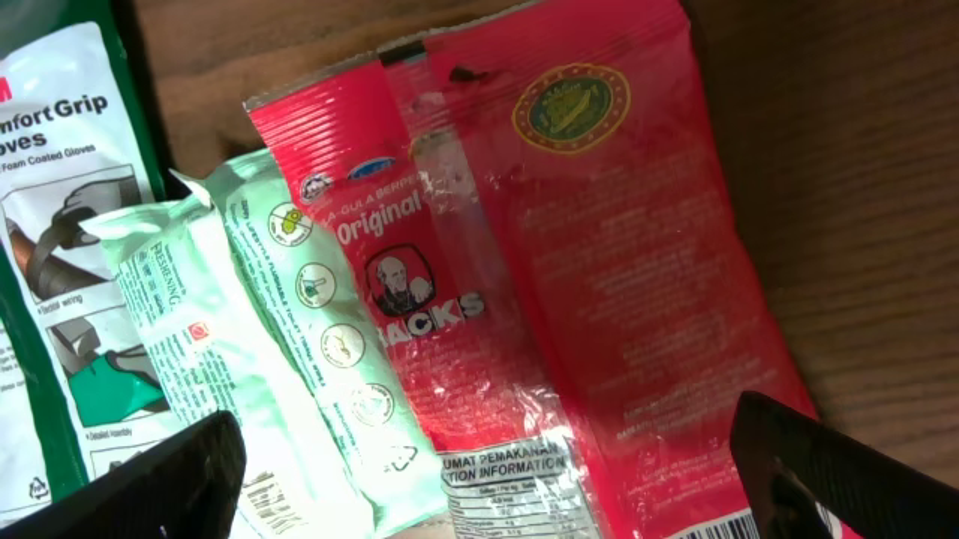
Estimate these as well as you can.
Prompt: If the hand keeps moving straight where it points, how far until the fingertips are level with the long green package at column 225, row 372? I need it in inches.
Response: 2 inches.

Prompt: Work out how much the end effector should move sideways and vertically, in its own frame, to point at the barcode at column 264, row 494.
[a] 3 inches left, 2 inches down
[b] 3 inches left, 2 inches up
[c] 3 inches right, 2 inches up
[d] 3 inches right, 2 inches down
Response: a

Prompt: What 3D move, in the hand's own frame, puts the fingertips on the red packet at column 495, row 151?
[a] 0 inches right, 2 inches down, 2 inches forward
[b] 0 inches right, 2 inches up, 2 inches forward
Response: b

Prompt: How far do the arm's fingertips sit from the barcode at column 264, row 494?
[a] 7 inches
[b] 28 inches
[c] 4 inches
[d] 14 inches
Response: c

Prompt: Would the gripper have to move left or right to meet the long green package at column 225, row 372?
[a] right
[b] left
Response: b

